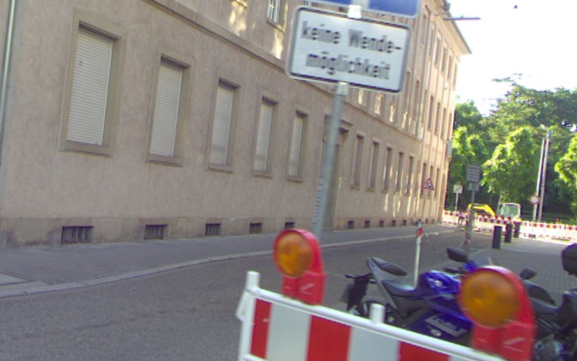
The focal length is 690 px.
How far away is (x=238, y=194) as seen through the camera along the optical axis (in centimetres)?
1893

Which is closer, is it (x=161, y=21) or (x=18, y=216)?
(x=18, y=216)

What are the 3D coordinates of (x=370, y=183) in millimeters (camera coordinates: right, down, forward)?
(3650, 147, 33490)

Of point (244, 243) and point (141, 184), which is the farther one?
point (244, 243)

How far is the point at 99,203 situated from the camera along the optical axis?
42.0 ft

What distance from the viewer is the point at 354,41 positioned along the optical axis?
3314 mm

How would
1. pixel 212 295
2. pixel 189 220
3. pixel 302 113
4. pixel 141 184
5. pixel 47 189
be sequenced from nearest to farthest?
pixel 212 295
pixel 47 189
pixel 141 184
pixel 189 220
pixel 302 113

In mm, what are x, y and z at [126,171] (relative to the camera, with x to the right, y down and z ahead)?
(-3241, -183, 13548)

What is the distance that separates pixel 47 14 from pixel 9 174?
263cm

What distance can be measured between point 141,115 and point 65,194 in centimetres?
276

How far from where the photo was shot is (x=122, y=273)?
34.0 feet

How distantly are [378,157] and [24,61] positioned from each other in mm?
24829

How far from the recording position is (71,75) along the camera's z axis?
1153cm

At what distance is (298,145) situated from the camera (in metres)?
23.8

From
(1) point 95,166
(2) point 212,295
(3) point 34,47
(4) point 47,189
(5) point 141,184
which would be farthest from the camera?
(5) point 141,184

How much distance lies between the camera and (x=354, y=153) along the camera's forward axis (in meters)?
29.7

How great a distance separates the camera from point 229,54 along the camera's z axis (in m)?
17.5

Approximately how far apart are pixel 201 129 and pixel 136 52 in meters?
3.44

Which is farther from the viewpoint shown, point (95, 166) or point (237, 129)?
point (237, 129)

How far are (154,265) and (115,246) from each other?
175 centimetres

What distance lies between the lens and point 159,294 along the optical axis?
8962mm

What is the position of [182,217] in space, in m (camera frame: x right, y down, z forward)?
(-2.49, 0.85, 16.06)

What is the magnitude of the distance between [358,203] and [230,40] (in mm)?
15056
